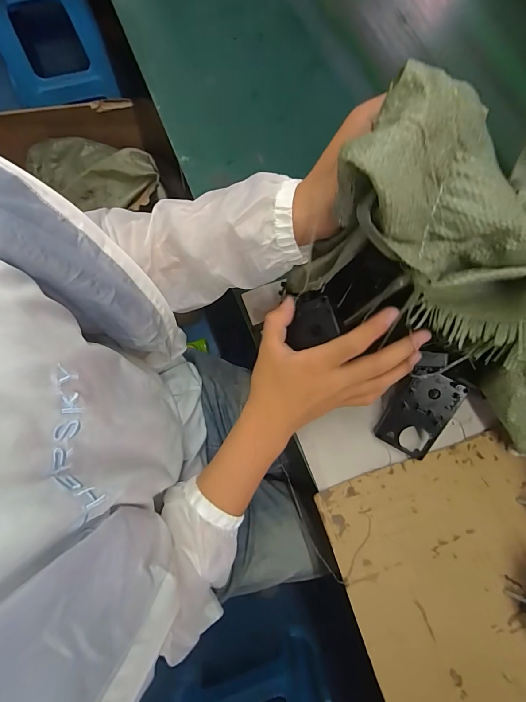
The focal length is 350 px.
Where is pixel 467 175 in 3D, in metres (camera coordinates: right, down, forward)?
(0.137, -0.118, 0.232)

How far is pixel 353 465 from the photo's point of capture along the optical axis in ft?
1.341

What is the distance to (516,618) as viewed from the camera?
380mm

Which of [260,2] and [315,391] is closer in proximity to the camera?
[315,391]

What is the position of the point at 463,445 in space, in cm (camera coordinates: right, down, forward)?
(24.5, 11.5, 42.4)

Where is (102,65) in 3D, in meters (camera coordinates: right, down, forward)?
(-0.572, -1.016, 1.234)

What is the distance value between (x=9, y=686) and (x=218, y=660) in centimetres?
107.8

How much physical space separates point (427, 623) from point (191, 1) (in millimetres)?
994

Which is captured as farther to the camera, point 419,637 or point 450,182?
point 419,637

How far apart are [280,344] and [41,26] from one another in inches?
79.04

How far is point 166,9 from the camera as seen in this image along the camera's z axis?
0.615 m

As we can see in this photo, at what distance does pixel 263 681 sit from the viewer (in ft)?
2.818

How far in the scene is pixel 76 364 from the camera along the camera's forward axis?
0.810 feet

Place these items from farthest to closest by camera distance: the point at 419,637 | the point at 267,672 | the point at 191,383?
the point at 267,672, the point at 191,383, the point at 419,637

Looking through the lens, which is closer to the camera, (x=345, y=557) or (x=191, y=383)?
(x=345, y=557)

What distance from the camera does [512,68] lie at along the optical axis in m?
0.636

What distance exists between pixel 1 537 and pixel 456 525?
0.432 metres

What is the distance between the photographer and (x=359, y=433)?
41.8cm

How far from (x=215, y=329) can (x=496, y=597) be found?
93.5 cm

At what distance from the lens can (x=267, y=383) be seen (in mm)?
331

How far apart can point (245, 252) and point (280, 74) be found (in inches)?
18.48

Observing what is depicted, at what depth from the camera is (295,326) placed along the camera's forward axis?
0.350m

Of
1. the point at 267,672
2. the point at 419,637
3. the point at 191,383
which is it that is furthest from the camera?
the point at 267,672
